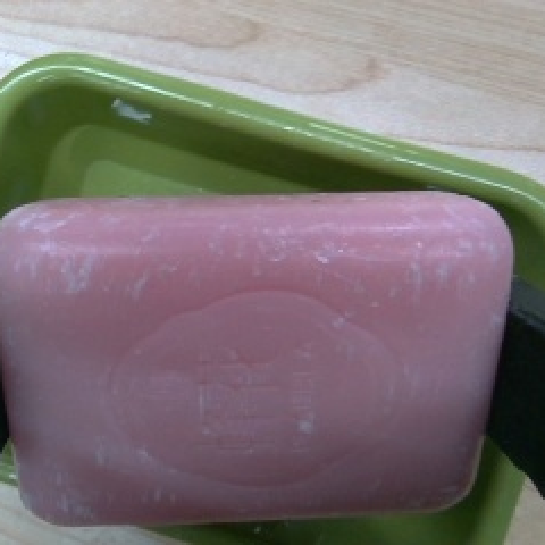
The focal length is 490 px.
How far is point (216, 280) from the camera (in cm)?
6.6
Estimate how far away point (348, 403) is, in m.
0.071
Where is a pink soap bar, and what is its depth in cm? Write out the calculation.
Pixel: (248, 339)
Endpoints: (0, 364), (495, 353)
Size in pixels = sqrt((495 - 0)^2 + (364 - 353)^2) = 495 px
True size: about 7.3 cm
Depth = focal length * true size / size in pixels = 490 * 7.3 / 495 = 7.2 cm
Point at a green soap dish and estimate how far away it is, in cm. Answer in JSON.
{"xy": [96, 128], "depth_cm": 11.8}
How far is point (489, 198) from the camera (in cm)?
9.5
